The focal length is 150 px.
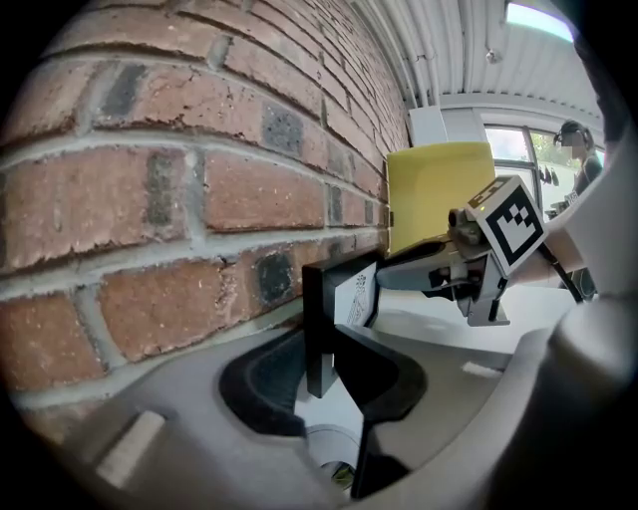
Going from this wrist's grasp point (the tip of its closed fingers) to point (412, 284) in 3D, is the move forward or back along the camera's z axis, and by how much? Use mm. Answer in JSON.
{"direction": "forward", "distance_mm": 37}

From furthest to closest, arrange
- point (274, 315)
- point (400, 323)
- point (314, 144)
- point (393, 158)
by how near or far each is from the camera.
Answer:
point (393, 158), point (400, 323), point (314, 144), point (274, 315)

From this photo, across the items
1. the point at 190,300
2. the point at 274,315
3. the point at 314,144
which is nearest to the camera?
the point at 190,300

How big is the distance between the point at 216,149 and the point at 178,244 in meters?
0.058

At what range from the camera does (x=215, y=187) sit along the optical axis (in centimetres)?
7.2

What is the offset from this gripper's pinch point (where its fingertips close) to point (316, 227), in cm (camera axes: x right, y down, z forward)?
(-0.9, -7.9, 3.3)

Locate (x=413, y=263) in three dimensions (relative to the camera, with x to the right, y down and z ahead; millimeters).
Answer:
(105, 11, 149)

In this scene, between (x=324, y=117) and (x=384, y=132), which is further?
(x=384, y=132)

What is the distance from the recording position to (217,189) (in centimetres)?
7.3

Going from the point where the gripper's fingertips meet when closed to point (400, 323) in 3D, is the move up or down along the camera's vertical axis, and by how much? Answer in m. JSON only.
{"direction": "down", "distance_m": 0.054}

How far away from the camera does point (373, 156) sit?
261 mm

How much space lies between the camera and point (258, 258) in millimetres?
98

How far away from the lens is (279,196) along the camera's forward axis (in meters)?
0.107

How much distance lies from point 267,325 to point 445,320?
262 mm

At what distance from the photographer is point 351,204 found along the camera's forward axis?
0.196 metres

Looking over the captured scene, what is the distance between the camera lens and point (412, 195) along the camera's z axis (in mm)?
295

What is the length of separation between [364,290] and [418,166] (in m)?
0.317

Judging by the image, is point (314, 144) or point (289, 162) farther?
point (314, 144)

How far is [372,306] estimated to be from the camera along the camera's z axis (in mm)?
168

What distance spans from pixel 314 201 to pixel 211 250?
0.320 feet

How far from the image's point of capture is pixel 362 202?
0.223 m

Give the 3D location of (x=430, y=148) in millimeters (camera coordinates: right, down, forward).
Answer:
(243, -228, 242)

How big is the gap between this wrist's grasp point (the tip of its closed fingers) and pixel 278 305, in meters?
0.041

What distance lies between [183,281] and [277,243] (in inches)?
2.58

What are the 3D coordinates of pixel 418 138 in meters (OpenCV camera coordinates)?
(0.802, -0.924, 0.898)

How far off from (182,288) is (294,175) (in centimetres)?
11.2

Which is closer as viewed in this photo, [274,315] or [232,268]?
[232,268]
